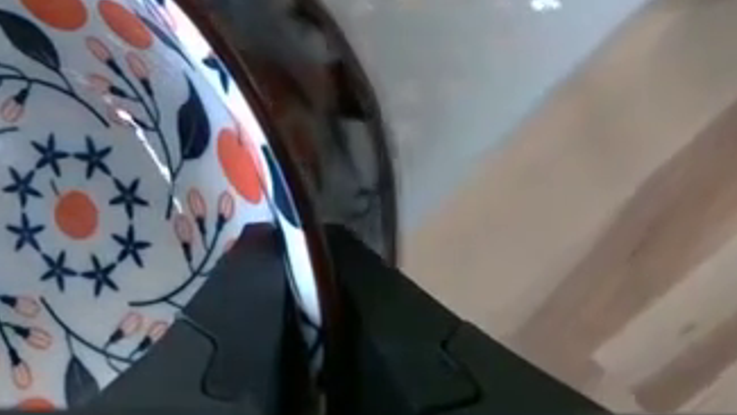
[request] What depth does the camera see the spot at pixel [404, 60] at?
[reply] It's 19.0cm away.
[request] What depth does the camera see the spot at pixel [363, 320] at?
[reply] It's 7.8cm away.
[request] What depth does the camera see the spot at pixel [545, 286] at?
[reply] It's 36.3cm away.
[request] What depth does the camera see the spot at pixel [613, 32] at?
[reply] It's 19.1cm away.
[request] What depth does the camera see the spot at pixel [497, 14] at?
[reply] It's 18.9cm away.
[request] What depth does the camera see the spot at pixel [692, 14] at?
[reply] It's 34.2cm away.
